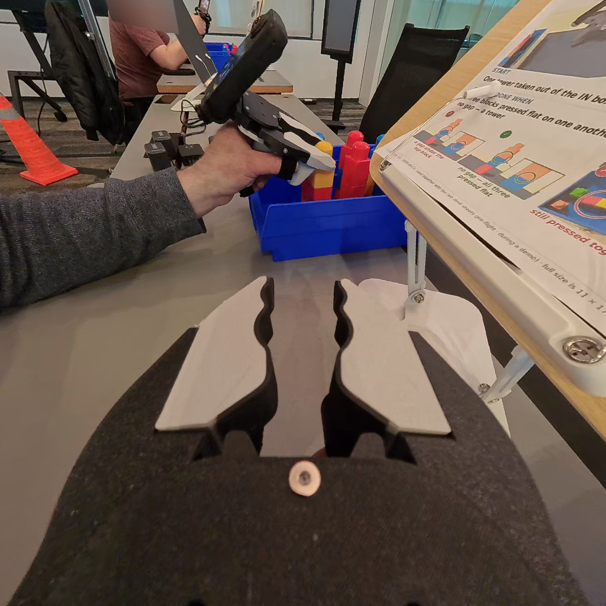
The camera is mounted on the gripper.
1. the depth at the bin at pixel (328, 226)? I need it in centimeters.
Maybe 37.1 centimeters.
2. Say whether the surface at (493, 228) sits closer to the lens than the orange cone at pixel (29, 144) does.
yes
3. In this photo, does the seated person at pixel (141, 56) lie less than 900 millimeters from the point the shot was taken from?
no
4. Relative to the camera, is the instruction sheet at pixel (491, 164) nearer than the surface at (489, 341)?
yes
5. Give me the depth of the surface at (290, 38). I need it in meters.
I'd estimate 3.713 meters.
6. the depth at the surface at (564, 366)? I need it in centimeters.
About 10.9 centimeters.
